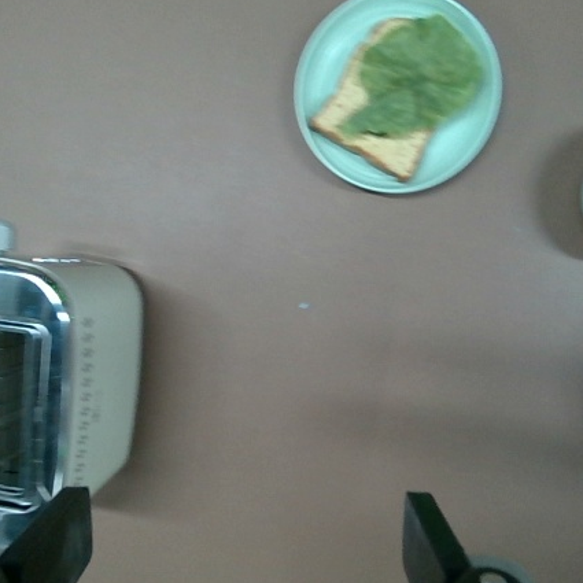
For the fingertips to meet the toaster at (50, 327), what sideways, vertical and forward/back shift is required?
(a) 0.18 metres right; 0.03 metres up; 0.27 metres forward
(b) 0.18 metres left; 0.03 metres up; 0.27 metres forward
(c) 0.18 metres left; 0.03 metres down; 0.27 metres forward
(d) 0.18 metres right; 0.03 metres down; 0.27 metres forward
(b) 0.18 metres left; 0.03 metres up; 0.27 metres forward
